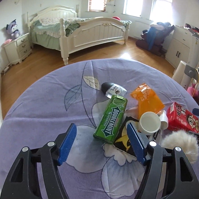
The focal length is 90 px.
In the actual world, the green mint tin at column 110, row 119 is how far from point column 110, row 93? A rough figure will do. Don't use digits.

sixty-one millimetres

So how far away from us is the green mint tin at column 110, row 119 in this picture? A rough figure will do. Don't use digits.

one hundred forty millimetres

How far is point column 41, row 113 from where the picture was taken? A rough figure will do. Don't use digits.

one hundred forty-six millimetres

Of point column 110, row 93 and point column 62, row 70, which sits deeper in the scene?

point column 62, row 70

